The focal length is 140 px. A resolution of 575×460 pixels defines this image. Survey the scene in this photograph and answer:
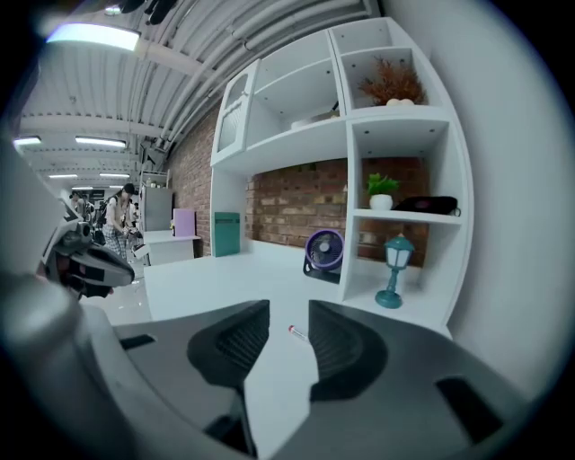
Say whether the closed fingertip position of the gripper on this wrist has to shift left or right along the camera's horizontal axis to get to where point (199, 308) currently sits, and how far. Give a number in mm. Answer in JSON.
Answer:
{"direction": "left", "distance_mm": 215}

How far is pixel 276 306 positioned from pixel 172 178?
3364mm

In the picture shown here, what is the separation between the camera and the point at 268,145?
46.5 centimetres

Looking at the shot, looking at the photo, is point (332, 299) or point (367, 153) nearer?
point (332, 299)

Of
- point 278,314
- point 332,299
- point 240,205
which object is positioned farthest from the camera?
point 240,205

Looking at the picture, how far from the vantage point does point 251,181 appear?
36.52 inches

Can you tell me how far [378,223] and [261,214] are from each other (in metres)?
0.679

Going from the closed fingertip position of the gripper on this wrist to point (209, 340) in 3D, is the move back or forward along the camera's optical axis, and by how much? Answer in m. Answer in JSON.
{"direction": "back", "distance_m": 0.066}

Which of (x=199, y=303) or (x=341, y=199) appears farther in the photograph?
(x=341, y=199)

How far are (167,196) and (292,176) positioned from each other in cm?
252.1

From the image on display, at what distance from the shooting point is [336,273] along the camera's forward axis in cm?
53.9

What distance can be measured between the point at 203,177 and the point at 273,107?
3.968 ft

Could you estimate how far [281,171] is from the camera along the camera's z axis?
78.2 cm

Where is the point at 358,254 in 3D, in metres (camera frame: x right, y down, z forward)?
(0.320, 0.104, 0.587)

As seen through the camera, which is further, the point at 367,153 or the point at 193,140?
the point at 193,140

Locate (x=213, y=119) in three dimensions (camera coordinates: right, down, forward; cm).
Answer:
(-93.1, -139.5, 125.5)

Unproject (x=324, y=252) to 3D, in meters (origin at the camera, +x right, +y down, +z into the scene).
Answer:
(0.130, 0.072, 0.482)

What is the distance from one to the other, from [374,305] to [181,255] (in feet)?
5.620

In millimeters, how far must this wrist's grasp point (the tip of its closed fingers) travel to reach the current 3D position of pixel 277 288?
340

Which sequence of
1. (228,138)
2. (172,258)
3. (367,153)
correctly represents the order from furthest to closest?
(172,258) → (228,138) → (367,153)

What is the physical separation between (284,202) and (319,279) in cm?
48.3

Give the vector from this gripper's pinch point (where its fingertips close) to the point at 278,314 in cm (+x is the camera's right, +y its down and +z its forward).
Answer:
(-1.7, 14.2, 18.9)

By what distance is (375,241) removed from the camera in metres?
0.543

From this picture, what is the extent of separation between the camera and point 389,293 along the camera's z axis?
30.0 centimetres

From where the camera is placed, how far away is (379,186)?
0.979 feet

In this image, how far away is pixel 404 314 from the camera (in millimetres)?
249

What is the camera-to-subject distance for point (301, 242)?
29.30 inches
